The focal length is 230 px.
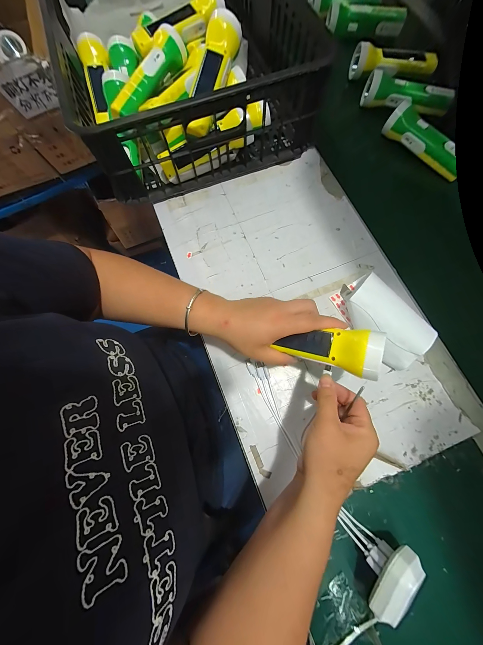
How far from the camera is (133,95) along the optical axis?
0.35m

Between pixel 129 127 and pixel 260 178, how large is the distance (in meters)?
0.22

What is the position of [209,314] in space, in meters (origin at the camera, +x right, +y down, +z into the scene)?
(-0.038, -0.010, 0.276)

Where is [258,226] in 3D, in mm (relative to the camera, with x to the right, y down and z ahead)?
(29, -169, 406)

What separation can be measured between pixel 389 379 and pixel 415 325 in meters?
0.09

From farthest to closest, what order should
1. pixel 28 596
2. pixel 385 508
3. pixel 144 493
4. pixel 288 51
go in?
pixel 288 51 > pixel 385 508 > pixel 144 493 > pixel 28 596

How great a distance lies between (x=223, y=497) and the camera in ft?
1.05

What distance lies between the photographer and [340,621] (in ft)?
0.88

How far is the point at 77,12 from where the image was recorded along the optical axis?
0.56 m

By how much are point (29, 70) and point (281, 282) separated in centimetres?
69.2

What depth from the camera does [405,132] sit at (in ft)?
1.37

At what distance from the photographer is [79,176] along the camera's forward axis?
0.70 meters

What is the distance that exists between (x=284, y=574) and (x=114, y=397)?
0.20m

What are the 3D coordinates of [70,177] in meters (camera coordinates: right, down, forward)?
(-0.512, -0.434, 0.690)

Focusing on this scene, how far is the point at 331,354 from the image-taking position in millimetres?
253

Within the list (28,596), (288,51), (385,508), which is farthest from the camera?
(288,51)

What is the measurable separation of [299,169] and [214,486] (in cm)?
53.9

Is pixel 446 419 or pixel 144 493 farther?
pixel 446 419

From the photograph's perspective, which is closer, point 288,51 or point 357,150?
point 288,51

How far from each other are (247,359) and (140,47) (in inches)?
21.67

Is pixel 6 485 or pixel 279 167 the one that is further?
pixel 279 167

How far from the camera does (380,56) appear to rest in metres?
0.45

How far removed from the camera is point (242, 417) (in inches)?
12.98
